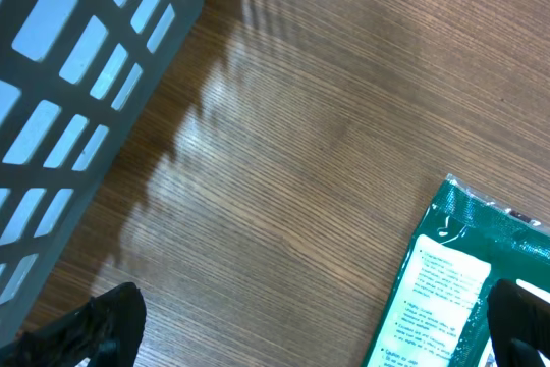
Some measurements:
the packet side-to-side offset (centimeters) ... 11.4 to the right
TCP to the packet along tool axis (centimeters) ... 11.7
